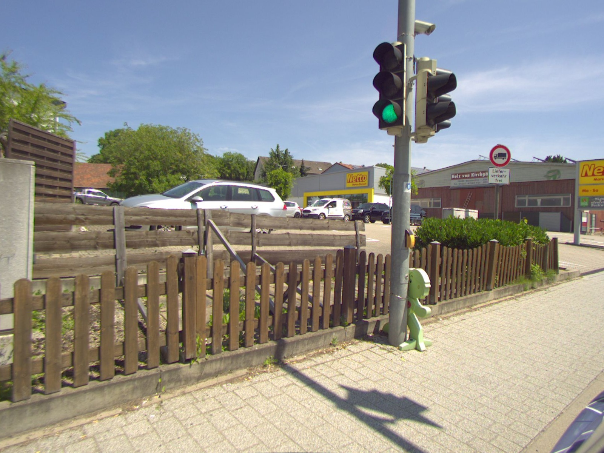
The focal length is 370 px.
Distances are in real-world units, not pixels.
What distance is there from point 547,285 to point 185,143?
66.4 m

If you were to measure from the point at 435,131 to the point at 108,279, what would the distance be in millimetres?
4026

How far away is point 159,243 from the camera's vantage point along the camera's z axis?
15.5 ft

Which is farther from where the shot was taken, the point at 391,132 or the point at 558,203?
the point at 558,203

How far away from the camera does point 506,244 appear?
7.29m

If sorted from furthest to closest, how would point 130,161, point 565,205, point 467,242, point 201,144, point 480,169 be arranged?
point 201,144
point 130,161
point 480,169
point 565,205
point 467,242

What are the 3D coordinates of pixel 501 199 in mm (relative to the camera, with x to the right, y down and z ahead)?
(22561, -2986, 42719)

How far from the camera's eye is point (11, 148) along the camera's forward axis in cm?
583

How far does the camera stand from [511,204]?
42011 millimetres

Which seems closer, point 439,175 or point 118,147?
point 439,175

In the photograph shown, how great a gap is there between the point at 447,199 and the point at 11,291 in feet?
161

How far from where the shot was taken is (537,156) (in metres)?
39.9

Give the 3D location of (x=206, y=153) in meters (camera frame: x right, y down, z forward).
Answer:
(-18.09, -13.30, 70.53)

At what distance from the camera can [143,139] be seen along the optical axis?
2543 inches

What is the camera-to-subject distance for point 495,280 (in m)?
6.47

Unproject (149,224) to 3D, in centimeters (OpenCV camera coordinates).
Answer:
(-192, -3, 469)

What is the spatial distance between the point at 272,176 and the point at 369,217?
1106 cm

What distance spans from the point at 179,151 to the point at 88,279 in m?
70.1

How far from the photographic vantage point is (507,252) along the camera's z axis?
6.82 m

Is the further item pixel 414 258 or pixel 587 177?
pixel 587 177

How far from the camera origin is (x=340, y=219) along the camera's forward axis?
6.99 meters

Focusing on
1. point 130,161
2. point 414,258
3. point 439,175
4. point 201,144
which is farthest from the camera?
point 201,144

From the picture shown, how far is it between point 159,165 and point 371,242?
197ft
